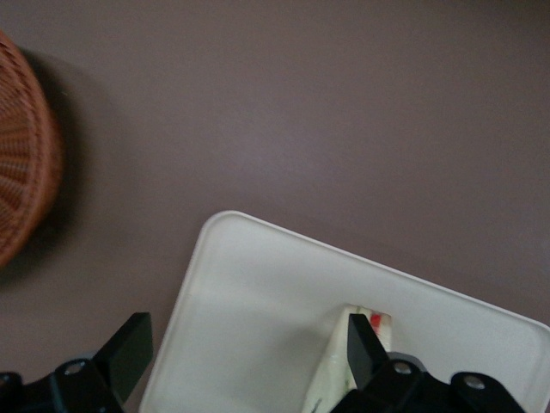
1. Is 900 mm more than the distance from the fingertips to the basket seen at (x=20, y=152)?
yes
